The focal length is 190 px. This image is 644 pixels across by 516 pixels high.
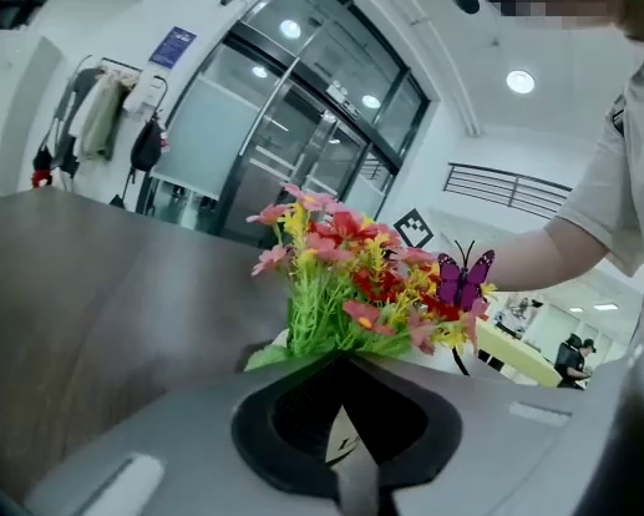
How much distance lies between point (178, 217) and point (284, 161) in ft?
5.001

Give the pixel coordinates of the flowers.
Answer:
[355, 276]

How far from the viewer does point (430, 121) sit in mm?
2989

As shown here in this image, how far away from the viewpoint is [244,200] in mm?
2327

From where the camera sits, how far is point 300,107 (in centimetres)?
215.1

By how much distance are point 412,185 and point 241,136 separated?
301.7cm

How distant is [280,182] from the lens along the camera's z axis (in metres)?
2.470

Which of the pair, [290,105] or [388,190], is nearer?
[290,105]

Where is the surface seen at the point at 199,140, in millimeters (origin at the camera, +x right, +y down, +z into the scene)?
(-1421, -1339, 1797)

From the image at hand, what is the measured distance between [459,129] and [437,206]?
2.157 meters

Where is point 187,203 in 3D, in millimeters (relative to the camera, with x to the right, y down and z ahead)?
(-1654, -661, 2050)

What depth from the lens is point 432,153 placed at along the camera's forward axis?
325.1 cm

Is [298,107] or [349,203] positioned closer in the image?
[298,107]

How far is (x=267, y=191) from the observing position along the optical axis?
2.429 meters

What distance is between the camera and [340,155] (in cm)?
270.3

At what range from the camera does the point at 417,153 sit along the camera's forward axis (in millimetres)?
3066

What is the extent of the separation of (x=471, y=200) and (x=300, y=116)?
3.656 meters
